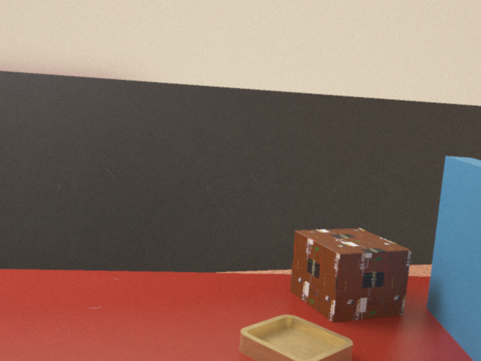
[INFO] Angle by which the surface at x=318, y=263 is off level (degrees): 90
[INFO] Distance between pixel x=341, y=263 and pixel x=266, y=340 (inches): 4
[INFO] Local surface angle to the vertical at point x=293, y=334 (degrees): 89
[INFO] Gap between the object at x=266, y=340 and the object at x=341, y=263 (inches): 2
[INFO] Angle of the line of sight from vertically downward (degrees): 81
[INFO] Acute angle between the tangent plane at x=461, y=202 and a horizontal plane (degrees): 90
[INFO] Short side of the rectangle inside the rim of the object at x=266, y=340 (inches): 2
